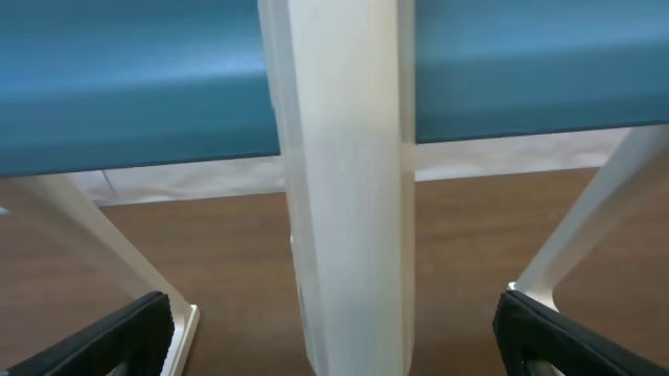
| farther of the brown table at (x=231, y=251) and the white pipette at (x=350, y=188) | The brown table |
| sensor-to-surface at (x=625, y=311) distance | 26.9 cm |
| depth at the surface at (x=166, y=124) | 8.4 cm |
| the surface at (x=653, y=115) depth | 8.3 cm |
